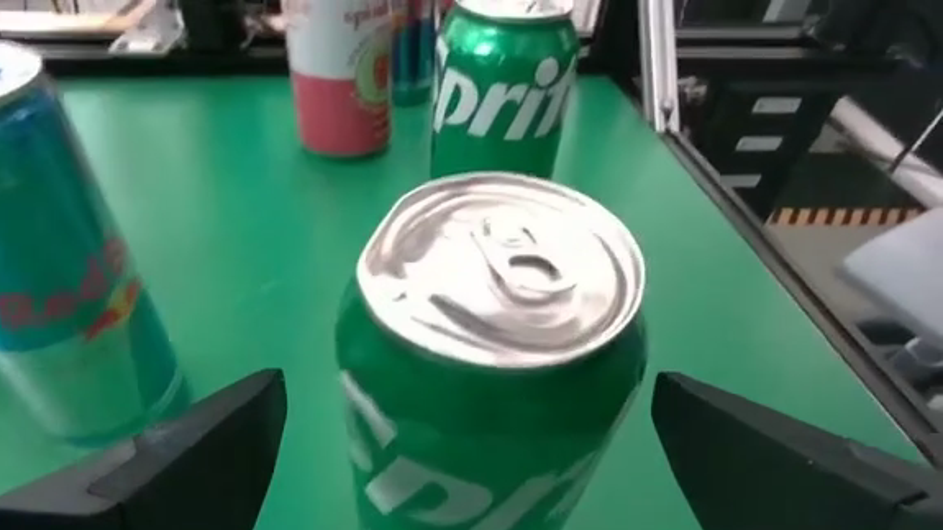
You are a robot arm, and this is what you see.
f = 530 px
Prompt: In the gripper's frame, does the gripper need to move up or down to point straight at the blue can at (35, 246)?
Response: up

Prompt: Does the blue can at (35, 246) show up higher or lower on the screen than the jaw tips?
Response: higher

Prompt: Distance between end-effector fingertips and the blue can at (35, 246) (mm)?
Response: 121

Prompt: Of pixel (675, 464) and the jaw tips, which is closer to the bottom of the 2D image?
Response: pixel (675, 464)

